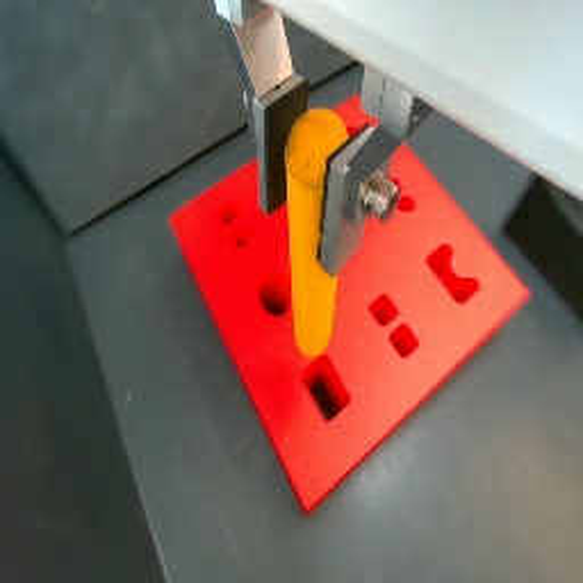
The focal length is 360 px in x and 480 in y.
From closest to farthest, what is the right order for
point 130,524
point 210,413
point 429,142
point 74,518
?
point 74,518 → point 130,524 → point 210,413 → point 429,142

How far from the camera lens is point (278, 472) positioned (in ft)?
0.978

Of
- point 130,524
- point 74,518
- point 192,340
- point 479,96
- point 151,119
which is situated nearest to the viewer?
point 479,96

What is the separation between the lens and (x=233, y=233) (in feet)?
1.083

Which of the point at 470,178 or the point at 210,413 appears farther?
the point at 470,178

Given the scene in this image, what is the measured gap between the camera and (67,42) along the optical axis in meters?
0.348

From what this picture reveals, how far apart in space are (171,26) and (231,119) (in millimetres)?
95

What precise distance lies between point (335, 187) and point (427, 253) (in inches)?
9.14

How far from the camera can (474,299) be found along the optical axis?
295mm

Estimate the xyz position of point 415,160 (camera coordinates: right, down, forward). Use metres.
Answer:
(0.130, -0.099, 0.352)

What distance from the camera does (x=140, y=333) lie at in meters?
0.348

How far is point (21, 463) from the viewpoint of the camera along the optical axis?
0.215 m

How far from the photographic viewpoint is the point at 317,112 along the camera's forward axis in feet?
0.439

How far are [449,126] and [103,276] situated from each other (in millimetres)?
423

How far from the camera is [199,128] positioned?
1.368 feet

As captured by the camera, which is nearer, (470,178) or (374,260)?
(374,260)

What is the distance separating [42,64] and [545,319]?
52.2 centimetres

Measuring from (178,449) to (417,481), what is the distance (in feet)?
0.664

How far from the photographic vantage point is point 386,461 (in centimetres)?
29.9

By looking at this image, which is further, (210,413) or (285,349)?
(210,413)

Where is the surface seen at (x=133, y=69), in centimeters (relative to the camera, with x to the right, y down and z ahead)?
(-16.2, -18.0, 37.7)

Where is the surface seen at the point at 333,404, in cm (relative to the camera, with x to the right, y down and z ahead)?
(4.3, 7.2, 31.3)

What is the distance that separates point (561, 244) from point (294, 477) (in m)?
0.294
